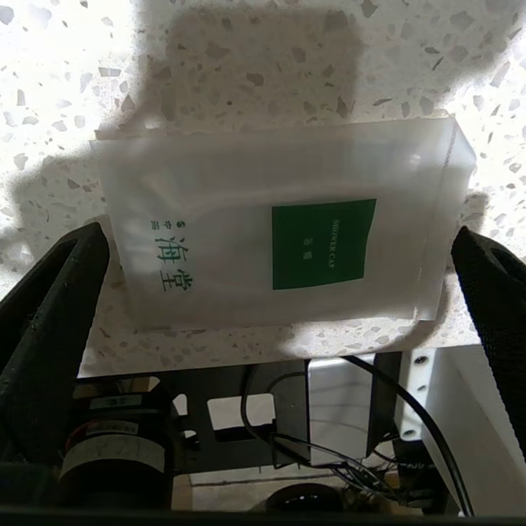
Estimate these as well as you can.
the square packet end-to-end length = 0.098 metres
